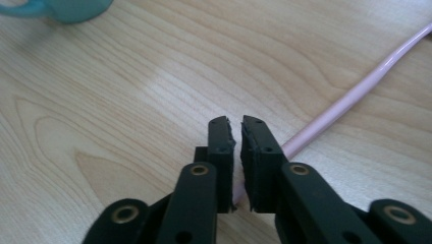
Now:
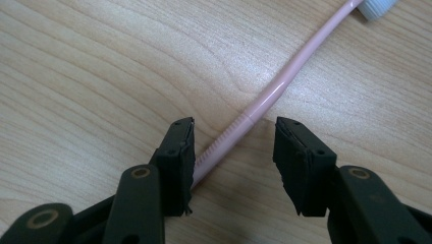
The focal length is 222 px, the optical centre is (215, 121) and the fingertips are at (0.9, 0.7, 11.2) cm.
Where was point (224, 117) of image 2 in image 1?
[317, 106]
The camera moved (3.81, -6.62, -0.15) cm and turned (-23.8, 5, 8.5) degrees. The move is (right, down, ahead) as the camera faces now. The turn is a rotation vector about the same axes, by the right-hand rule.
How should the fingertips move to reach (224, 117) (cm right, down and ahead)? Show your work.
In image 1: (317, 106)
Lens distortion: small
Without the rotation = (317, 106) rotated by (23.8, -5, -8.5) degrees = (296, -9)
Parallax in y = -9 - 117 = -126 px
Pixels from centre = -9 - 121 = -130 px
Depth = (focal length * move down - pixels from centre * move ahead) / parallax = (222 * (-6.62) - (-130) * (-0.15)) / (-126) = (-1469.64 - 19.5) / (-126) = -1489.14 / (-126) = 11.8 cm
Right of the camera = (x - centre x) * depth / focal length = (224 - 215) * 11.8 / 222 = 0.5 cm
Down from the camera = (y - centre y) * depth / focal length = (117 - 121) * 11.8 / 222 = -0.2 cm
Offset = (right, down, depth) - fingertips = (0.5, -0.2, 11.8) - (0.9, 0.7, 11.2) = (-0.4, -0.9, 0.6) cm
Between the fingers? maybe
